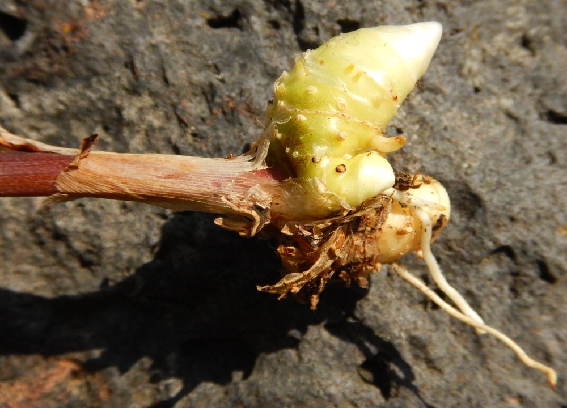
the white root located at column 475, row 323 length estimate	32 mm
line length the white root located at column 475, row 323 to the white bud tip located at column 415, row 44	45 mm
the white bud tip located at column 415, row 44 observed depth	78 mm
